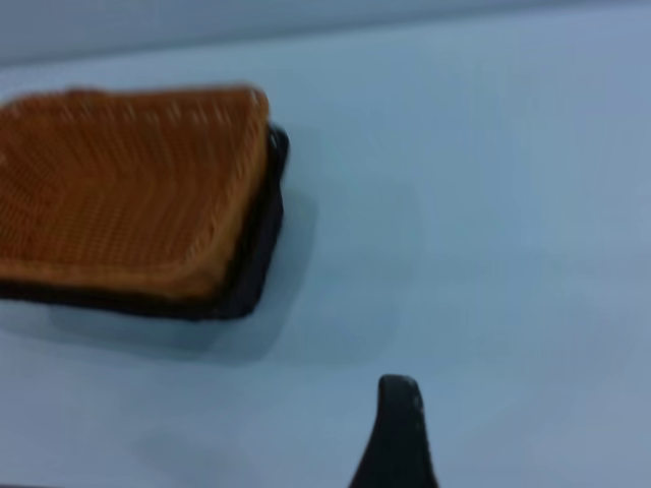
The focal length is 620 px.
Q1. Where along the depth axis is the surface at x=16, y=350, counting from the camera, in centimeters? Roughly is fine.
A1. 56 centimeters.

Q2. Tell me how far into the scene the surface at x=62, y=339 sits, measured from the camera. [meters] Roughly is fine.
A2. 0.56 meters.

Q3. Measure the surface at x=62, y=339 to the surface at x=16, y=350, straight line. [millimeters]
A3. 44 millimeters.

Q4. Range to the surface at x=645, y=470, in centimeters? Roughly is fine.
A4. 11 centimeters.

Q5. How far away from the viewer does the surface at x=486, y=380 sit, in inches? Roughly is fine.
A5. 18 inches.

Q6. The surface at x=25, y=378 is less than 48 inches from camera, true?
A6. Yep.

